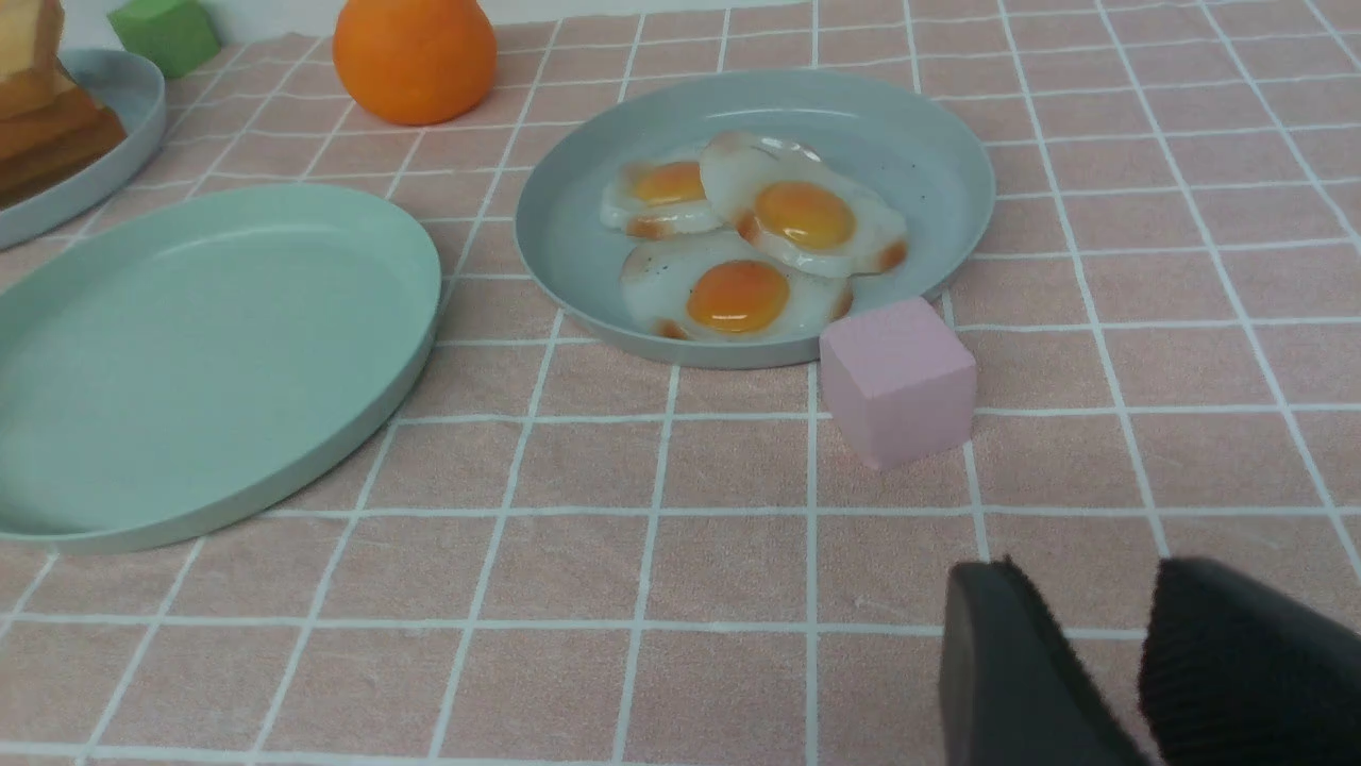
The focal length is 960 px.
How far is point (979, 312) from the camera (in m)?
0.343
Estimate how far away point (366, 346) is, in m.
0.361
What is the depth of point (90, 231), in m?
0.450
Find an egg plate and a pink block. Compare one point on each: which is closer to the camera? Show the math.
Egg plate: pixel (913, 128), depth ~ 41.8 cm
Pink block: pixel (900, 377), depth ~ 27.6 cm
Compare the depths: 27.6 < 41.8
Closer to the camera: pink block
